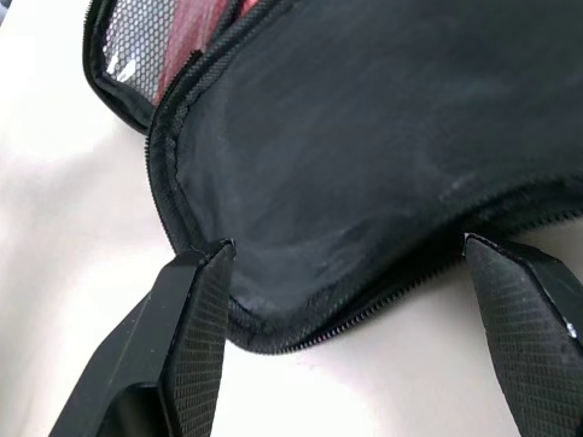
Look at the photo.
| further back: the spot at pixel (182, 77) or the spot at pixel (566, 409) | the spot at pixel (182, 77) |
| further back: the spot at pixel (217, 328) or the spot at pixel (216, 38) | the spot at pixel (216, 38) |
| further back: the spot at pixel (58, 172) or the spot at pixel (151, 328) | the spot at pixel (58, 172) |
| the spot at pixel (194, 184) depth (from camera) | 19.4 cm |
